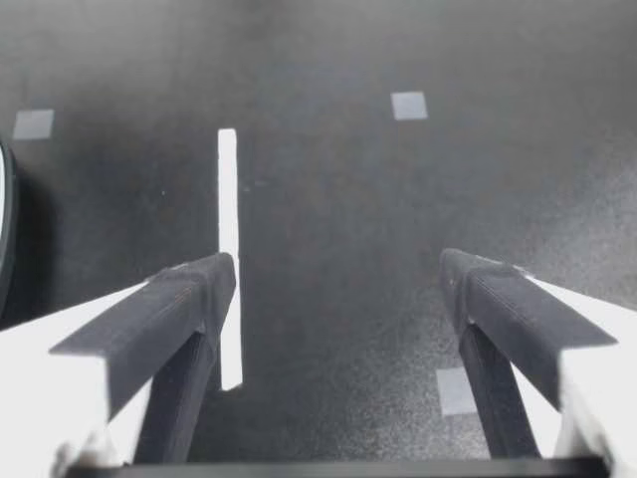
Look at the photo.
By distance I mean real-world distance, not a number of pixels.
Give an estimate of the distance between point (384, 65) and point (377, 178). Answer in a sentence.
The segment joining point (384, 65) and point (377, 178) has a length of 76mm.

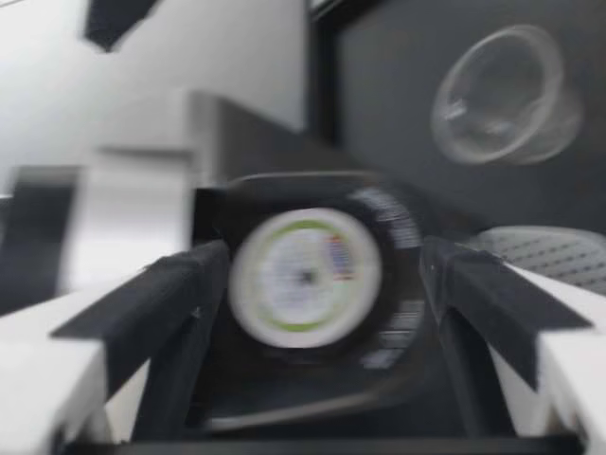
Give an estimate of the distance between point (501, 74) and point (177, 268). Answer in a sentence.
The segment joining point (501, 74) and point (177, 268) has a length of 394mm.

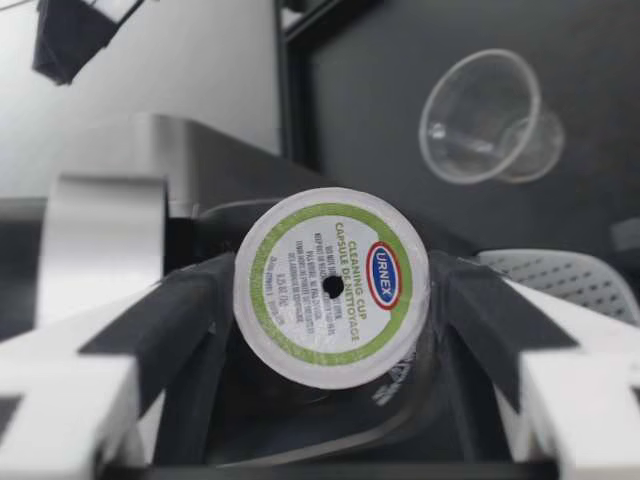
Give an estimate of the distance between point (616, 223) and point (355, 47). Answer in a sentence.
The segment joining point (616, 223) and point (355, 47) has a length of 326mm.

